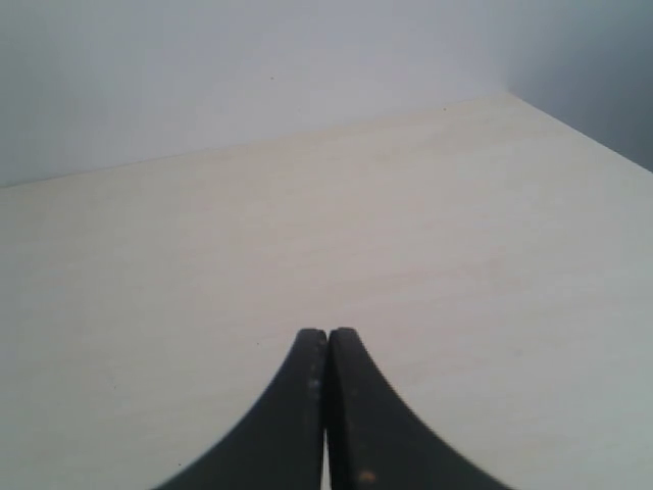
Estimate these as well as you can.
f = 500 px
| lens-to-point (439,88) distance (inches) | 27.7 |
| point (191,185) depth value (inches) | 23.5 |
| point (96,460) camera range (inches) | 12.2 |
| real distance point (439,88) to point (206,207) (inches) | 14.5 |
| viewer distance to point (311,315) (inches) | 15.6 |
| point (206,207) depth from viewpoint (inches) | 21.7 |
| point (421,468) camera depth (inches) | 2.6 |
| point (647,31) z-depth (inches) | 28.4 |
